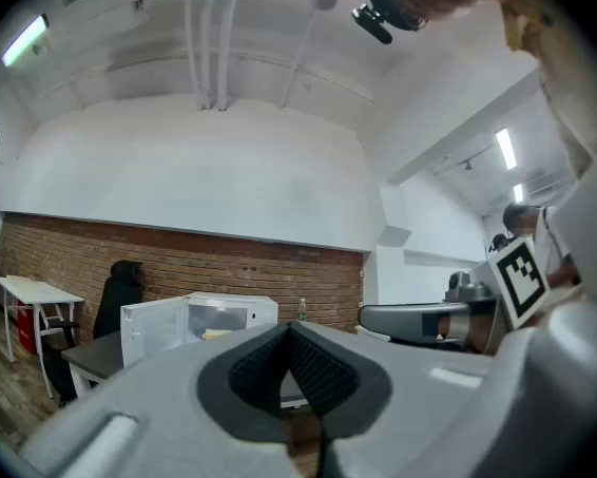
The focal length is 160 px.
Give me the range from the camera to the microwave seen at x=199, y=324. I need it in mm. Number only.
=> 634
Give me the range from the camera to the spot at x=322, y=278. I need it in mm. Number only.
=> 1384
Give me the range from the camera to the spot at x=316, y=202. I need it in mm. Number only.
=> 1407
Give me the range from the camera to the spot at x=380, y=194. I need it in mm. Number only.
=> 1450
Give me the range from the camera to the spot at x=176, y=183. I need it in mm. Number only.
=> 1033
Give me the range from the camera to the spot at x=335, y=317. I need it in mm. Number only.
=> 1331
